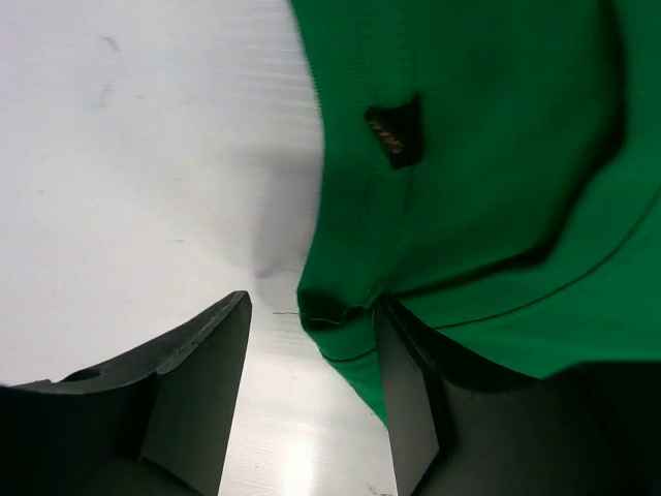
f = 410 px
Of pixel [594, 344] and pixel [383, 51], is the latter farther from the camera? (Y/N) N
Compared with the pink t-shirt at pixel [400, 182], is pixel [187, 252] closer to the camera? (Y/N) Not in frame
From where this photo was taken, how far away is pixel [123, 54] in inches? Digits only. 4.5
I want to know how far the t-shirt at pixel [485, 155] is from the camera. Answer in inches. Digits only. 4.2
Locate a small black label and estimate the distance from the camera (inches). [395, 132], 4.1 inches
